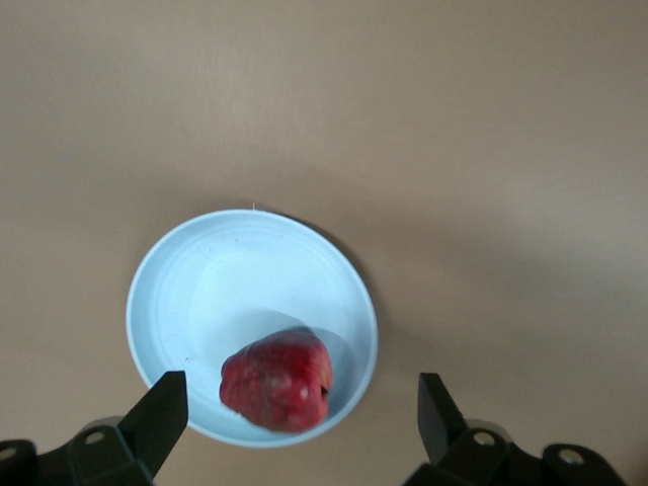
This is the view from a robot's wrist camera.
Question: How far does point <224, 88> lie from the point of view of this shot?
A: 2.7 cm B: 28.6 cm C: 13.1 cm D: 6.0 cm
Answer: B

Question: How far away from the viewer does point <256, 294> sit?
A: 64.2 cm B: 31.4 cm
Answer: B

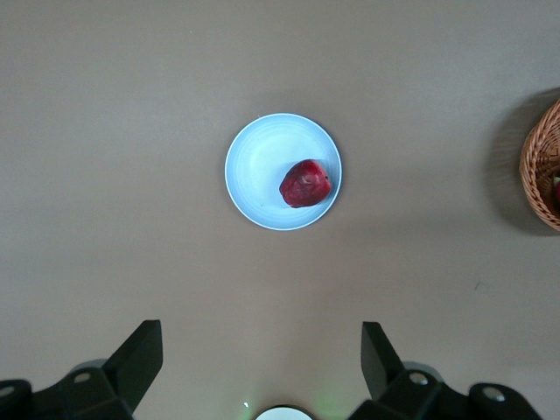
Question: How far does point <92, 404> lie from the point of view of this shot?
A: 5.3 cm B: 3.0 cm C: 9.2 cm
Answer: C

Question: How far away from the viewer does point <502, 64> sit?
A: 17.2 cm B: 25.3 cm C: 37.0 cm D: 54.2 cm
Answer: D

